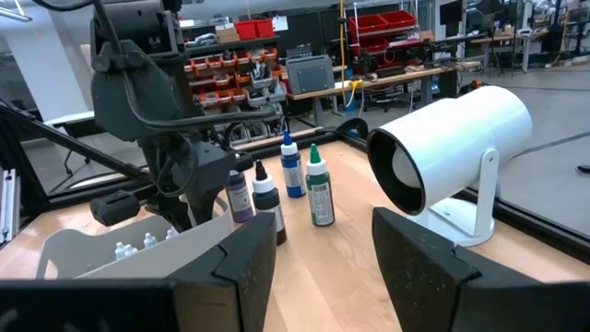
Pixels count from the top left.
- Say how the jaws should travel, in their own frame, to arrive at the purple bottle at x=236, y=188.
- 0.106m to the left, 0.139m down, 0.327m forward
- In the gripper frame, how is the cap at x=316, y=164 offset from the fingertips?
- 0.015m to the right, 0.085m down, 0.288m forward
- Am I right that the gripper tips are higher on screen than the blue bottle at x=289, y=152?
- no
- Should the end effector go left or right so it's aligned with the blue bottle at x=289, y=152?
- left
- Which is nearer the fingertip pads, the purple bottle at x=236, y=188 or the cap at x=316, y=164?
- the cap
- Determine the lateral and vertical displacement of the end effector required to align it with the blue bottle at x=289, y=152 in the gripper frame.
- 0.024m to the left, 0.100m down
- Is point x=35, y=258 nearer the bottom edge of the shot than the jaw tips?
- yes
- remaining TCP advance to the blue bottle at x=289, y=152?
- approx. 0.386m
